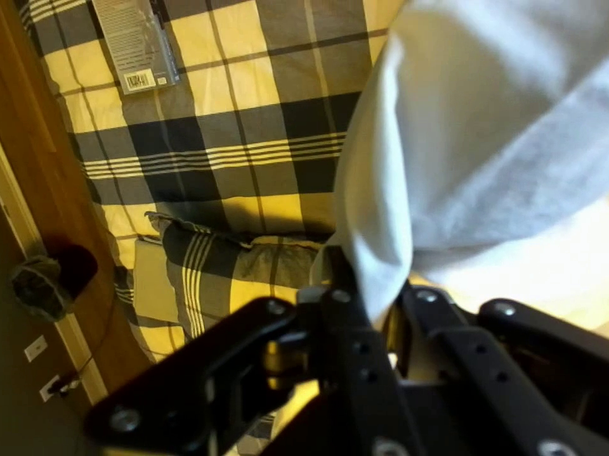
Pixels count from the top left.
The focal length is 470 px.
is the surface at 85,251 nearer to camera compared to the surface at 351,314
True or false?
false
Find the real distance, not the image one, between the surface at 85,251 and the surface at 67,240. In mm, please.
roughly 123 mm
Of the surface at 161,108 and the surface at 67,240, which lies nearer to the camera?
the surface at 161,108
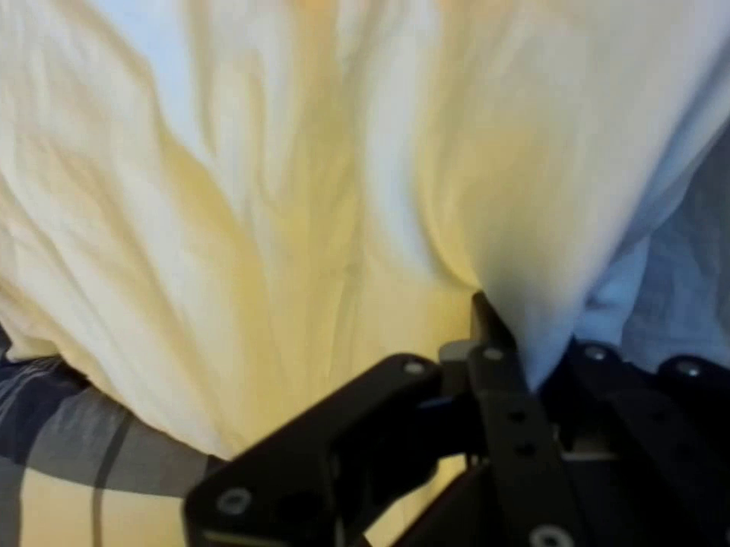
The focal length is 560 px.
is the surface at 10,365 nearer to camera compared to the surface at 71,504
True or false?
false
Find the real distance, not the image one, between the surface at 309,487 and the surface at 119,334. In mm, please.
roughly 313 mm
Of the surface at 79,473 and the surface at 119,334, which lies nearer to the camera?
the surface at 119,334
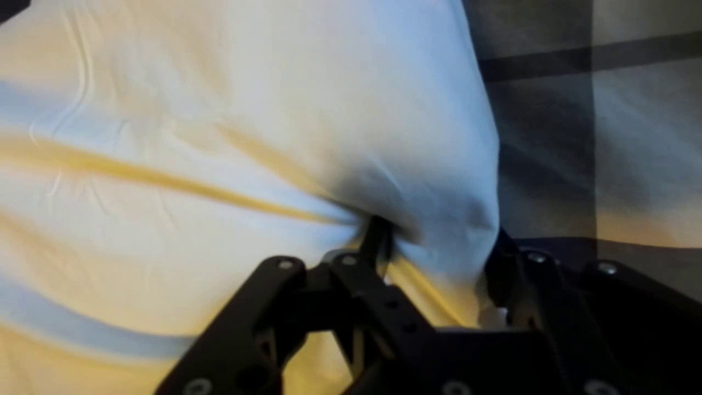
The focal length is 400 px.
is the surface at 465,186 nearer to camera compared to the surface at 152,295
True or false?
true
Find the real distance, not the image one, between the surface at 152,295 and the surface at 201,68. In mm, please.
roughly 115 mm
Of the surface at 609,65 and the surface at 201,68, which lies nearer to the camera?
the surface at 609,65
